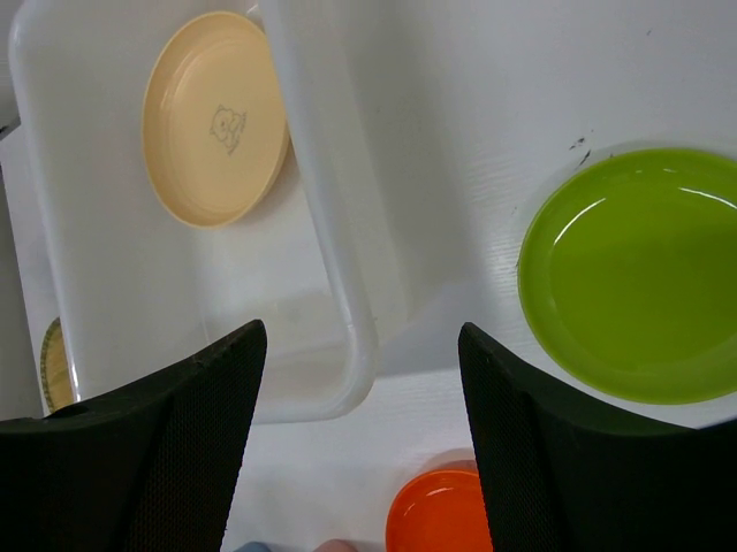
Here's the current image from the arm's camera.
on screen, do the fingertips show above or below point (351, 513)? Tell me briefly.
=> The fingertips appear above point (351, 513) in the picture.
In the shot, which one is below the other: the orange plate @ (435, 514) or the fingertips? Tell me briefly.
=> The orange plate @ (435, 514) appears below the fingertips in the shot.
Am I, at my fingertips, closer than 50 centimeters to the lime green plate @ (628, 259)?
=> Yes.
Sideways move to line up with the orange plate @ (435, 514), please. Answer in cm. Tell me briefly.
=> Probably 5.1 centimeters to the right.
